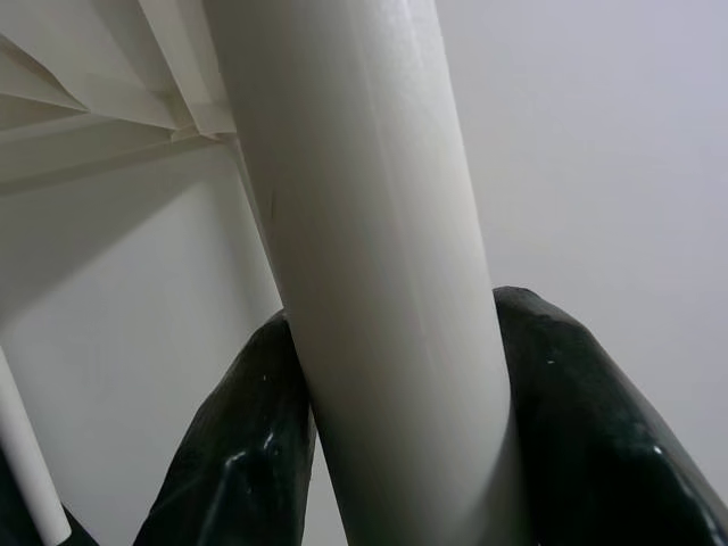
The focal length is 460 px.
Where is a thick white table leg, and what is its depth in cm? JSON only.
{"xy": [339, 91], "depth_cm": 5.7}
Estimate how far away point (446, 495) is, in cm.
6.3
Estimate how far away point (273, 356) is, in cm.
7.0
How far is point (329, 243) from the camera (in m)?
0.060
